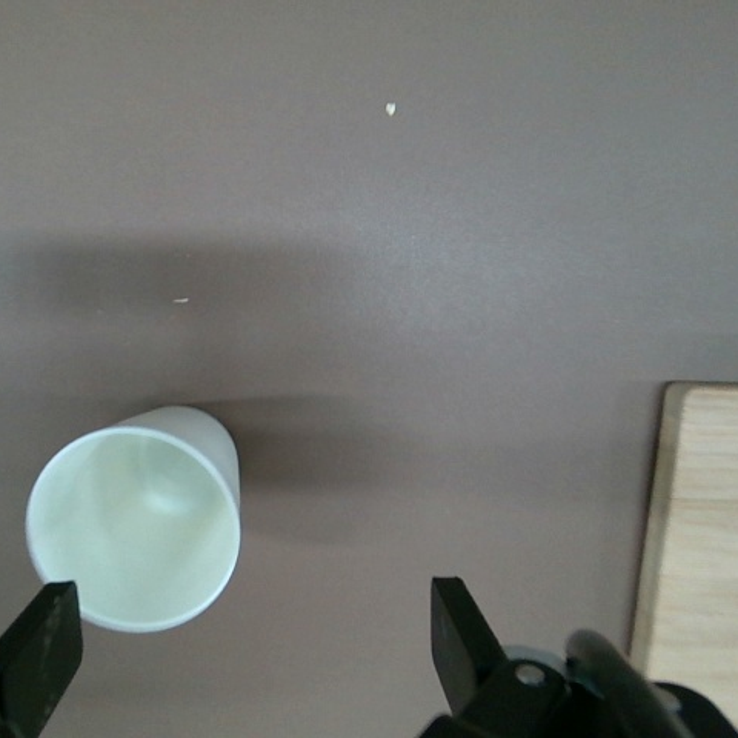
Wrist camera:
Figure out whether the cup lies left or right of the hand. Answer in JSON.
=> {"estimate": "left"}
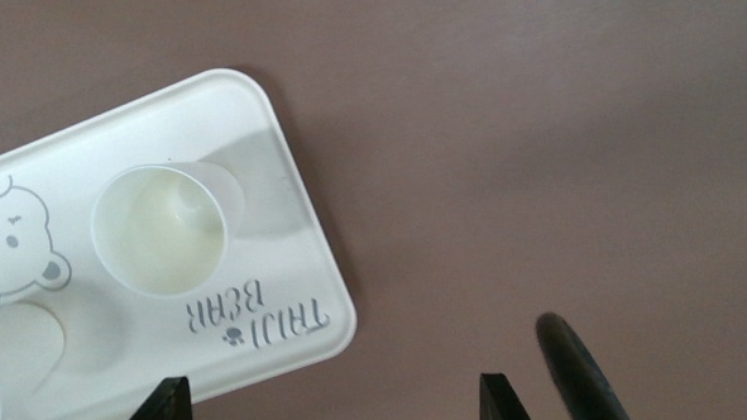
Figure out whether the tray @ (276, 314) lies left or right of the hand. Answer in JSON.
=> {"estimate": "left"}
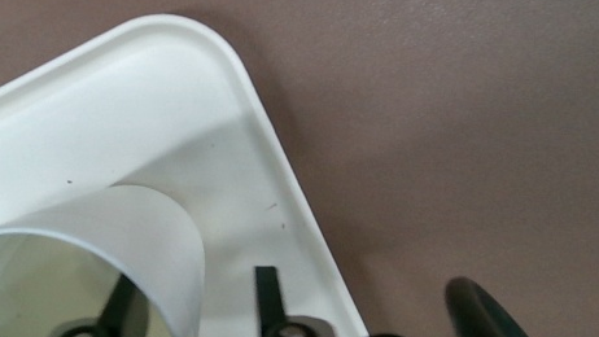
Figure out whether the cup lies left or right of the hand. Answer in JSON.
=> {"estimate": "left"}
